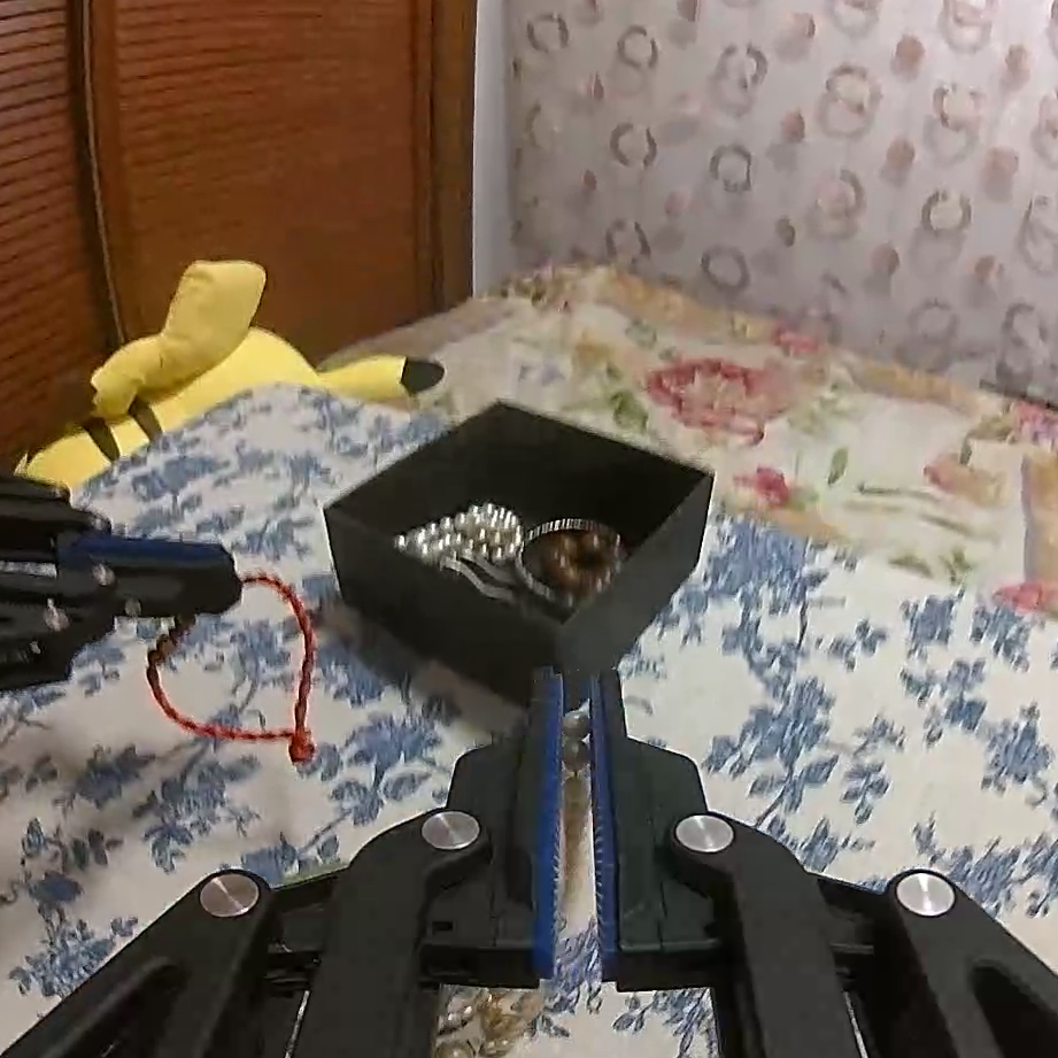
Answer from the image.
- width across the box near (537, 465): 15.0 centimetres
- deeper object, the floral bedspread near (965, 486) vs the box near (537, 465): the floral bedspread
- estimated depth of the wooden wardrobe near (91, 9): 55.8 centimetres
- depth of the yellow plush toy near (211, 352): 69.6 centimetres
